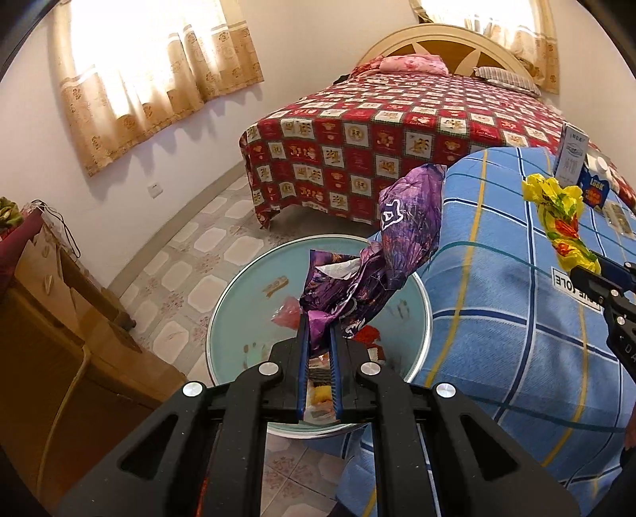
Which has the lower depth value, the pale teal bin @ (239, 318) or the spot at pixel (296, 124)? the pale teal bin @ (239, 318)
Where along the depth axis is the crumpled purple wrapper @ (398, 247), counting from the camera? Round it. about 14 centimeters
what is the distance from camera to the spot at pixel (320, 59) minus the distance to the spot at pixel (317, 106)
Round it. about 126 centimeters
